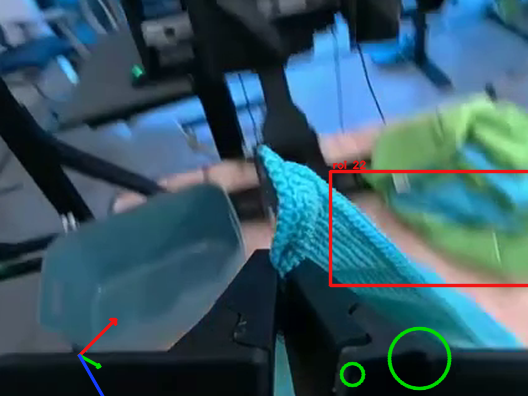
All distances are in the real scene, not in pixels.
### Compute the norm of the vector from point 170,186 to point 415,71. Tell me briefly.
The distance from point 170,186 to point 415,71 is 2.268 m.

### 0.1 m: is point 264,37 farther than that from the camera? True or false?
true

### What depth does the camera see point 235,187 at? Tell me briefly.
The camera is separated from point 235,187 by 0.761 m.

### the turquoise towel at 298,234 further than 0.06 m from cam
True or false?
true

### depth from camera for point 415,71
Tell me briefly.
Point 415,71 lies at roughly 2.604 m from the camera.

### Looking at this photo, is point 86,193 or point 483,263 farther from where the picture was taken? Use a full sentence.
When point 86,193 and point 483,263 are compared by camera distance, the farther is point 86,193.

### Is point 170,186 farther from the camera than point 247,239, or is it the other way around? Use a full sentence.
Between point 247,239 and point 170,186, the one that lies farther from the camera is point 170,186.

